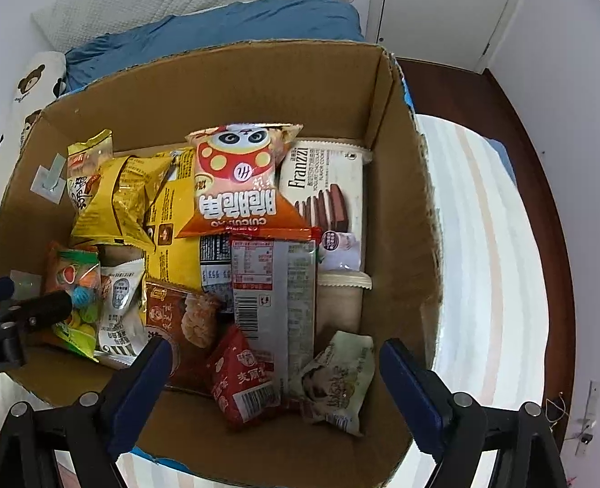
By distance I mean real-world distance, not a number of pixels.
Measured point to point, the spot at 265,157 and the spot at 170,125 are thirteen centimetres apart.
In the depth comparison of the spot at 170,125 and the spot at 80,86, the closer one is the spot at 170,125.
The spot at 192,72 lies at roughly seventeen centimetres from the camera.
In camera coordinates, the spot at 446,346 has a depth of nineteen centimetres.
Of the spot at 478,362 and the spot at 311,393, the more remote from the camera is the spot at 478,362.
